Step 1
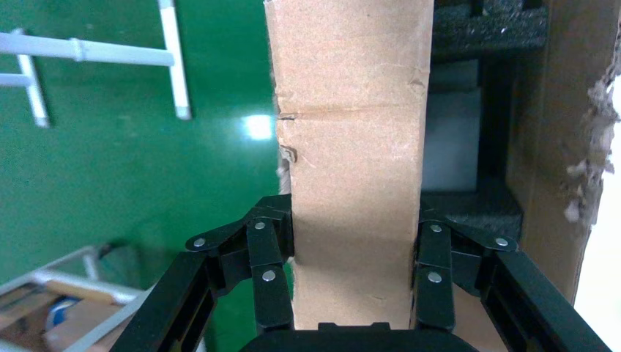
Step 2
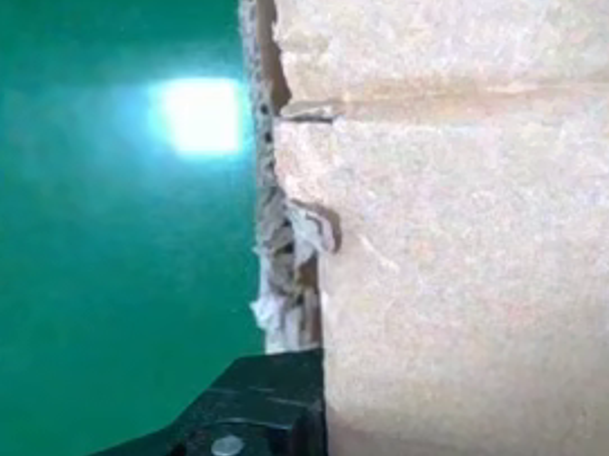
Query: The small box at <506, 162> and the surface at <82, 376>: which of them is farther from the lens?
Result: The surface at <82, 376> sits farther back.
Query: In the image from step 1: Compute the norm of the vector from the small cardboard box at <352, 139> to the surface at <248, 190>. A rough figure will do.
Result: Just about 1.5 m.
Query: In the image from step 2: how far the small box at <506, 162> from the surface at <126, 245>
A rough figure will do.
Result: Straight line: 1.4 m.
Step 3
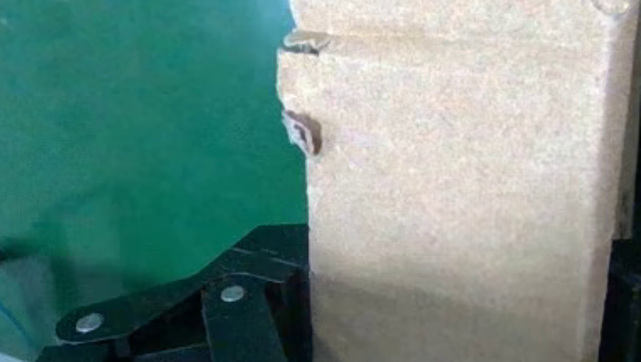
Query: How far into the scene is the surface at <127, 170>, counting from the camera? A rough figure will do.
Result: That's 1.9 m.
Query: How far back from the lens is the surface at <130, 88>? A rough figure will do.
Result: It's 1.7 m away.
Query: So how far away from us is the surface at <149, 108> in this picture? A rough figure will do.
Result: About 1.7 m from the camera.
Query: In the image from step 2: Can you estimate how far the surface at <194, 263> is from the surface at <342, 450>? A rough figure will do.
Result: The distance is about 1.4 m.
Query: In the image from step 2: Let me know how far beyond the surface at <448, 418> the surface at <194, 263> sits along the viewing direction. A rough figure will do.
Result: 1.4 m farther.
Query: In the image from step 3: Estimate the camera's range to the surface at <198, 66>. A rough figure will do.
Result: The camera is 1.6 m from the surface at <198, 66>.
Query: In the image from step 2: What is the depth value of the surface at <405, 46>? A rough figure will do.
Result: 0.1 m or so.
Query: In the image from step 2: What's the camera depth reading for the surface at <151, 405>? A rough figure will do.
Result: Roughly 1.6 m.
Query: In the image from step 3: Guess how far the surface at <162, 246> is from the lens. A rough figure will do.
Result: Approximately 1.9 m.
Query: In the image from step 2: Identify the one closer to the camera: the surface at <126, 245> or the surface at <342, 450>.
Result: The surface at <342, 450> is nearer.
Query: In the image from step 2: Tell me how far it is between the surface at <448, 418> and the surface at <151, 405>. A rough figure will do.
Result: It comes to 1.5 m.
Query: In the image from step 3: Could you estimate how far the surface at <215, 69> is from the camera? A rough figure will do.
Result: Estimated at 1.6 m.
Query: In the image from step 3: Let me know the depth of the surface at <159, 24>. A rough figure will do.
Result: That's 1.6 m.
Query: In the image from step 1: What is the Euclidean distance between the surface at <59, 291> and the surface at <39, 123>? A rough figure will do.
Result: Roughly 1.1 m.
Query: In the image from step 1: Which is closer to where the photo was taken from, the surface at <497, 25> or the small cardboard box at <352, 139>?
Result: The small cardboard box at <352, 139> is closer to the camera.
